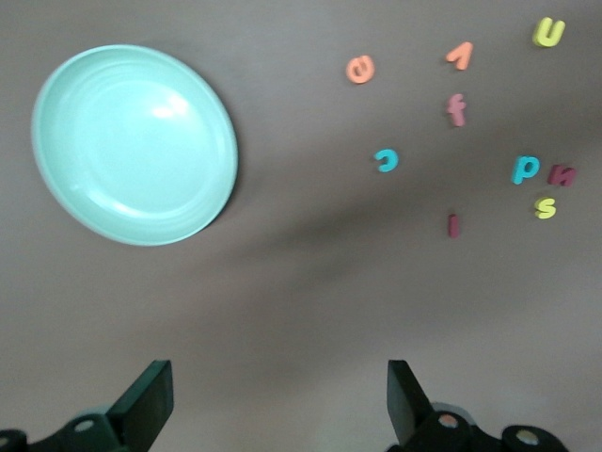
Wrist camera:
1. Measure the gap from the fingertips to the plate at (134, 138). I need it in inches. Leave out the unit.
12.3
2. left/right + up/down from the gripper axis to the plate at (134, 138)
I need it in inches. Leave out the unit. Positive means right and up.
[-6.5, 5.4]
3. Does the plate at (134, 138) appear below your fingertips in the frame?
no
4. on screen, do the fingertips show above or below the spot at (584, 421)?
above
